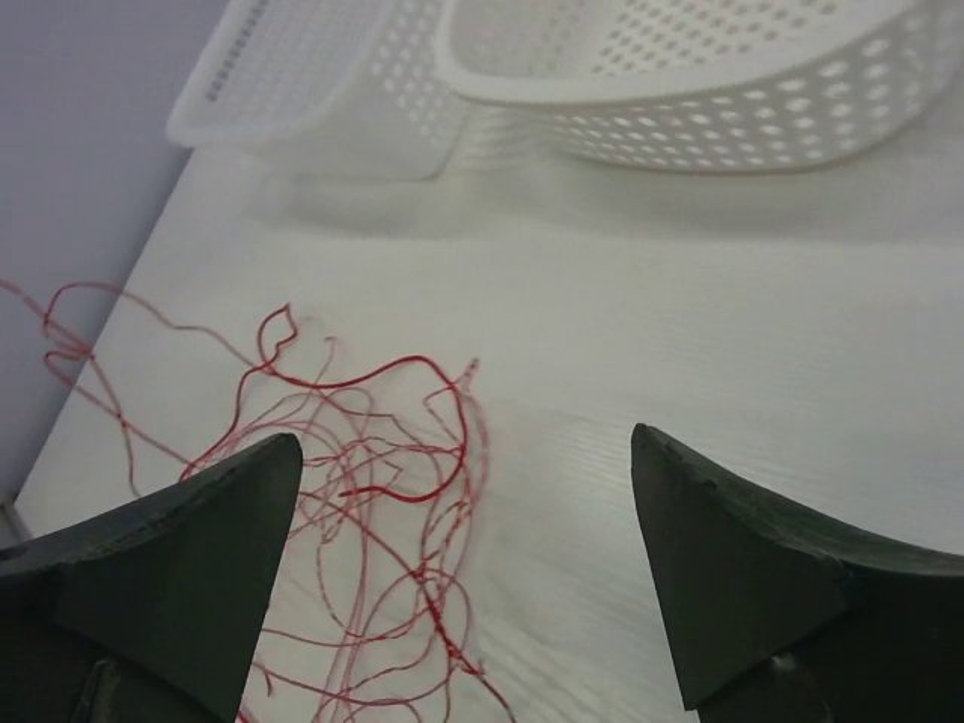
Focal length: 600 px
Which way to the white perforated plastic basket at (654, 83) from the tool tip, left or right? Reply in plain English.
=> Pretty sure it's right.
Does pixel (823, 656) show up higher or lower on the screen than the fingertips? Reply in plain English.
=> In the picture, pixel (823, 656) appears lower than the fingertips.
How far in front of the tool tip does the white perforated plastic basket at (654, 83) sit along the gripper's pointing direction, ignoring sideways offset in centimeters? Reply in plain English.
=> About 12.2 cm.
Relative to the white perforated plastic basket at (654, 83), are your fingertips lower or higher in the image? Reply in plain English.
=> The fingertips are lower in the image.
